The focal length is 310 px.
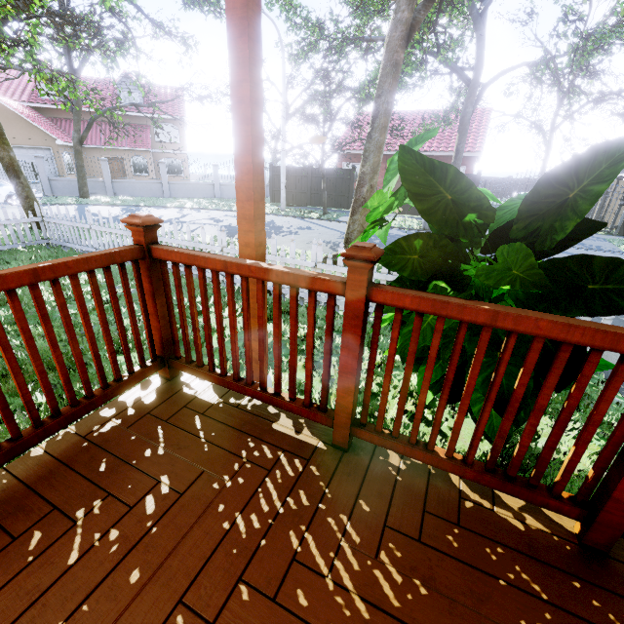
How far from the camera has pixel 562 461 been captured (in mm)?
2639

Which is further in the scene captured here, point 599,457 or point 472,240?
point 472,240

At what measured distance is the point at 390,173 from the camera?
2.35m

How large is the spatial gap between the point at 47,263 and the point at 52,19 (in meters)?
12.7

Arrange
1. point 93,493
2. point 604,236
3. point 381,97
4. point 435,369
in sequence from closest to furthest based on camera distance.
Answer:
point 93,493 → point 435,369 → point 381,97 → point 604,236

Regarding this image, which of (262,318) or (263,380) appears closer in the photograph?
(262,318)

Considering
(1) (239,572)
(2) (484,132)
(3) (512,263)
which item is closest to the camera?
(1) (239,572)

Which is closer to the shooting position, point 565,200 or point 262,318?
point 565,200

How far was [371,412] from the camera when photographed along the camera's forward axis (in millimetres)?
3076

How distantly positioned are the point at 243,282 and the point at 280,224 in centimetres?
1374

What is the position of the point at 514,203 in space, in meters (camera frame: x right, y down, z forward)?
(1.05, -0.56, 1.62)

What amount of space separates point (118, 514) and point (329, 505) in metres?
0.90

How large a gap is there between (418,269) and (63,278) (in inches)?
272

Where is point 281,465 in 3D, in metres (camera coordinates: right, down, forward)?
(-0.16, 0.78, 1.58)

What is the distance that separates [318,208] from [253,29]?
19620 millimetres

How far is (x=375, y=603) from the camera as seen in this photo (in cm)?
109

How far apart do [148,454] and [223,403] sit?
492 millimetres

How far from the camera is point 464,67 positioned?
47.3ft

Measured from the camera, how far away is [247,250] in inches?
101

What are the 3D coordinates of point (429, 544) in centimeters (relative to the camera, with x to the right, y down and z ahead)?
(48, 94, 127)

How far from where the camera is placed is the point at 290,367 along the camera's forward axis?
65.5 inches

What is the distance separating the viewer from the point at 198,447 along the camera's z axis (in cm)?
166

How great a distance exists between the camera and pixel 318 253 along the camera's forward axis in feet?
17.0
